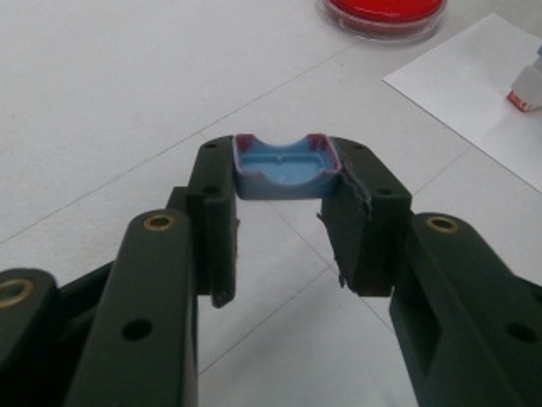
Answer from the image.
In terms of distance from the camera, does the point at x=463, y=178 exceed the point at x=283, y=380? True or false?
true
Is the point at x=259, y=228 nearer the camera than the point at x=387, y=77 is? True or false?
true
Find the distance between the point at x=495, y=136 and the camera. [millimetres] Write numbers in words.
one hundred eighty-eight millimetres
